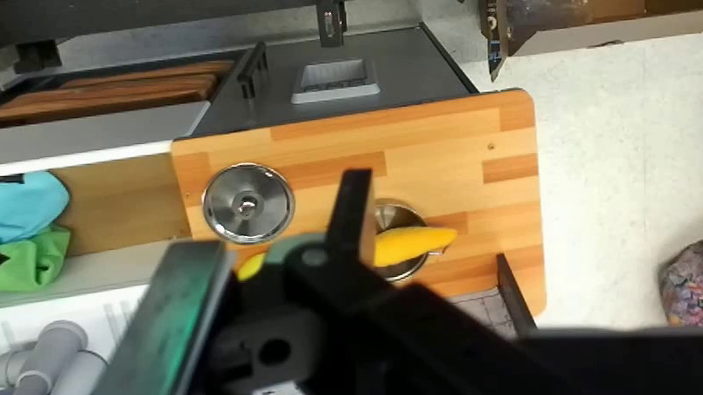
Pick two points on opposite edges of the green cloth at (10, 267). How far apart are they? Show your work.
Physical span ≈ 5.3 cm
Endpoints: (2, 245), (19, 290)
Span in pixels = √((19 - 2)² + (290 - 245)²) = 48 px
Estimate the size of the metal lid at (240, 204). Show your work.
Physical span ≈ 9.7 cm
Endpoints: (202, 204), (294, 204)
Span in pixels = 294 - 202 = 92 px
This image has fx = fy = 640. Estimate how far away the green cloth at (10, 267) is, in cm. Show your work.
Depth = focal length · physical span / span in pixels = 640 · 5.3 / 48 = 70.7 cm
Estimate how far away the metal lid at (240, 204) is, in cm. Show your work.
Depth = focal length · physical span / span in pixels = 640 · 9.7 / 92 = 67.5 cm
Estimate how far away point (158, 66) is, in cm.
110.6
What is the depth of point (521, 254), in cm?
76.8
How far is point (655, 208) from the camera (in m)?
1.440
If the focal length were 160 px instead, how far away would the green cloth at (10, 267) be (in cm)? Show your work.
Depth = focal length · physical span / span in pixels = 160 · 5.3 / 48 = 17.7 cm
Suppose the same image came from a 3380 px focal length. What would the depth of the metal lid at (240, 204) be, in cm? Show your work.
Depth = focal length · physical span / span in pixels = 3380 · 9.7 / 92 = 356.4 cm
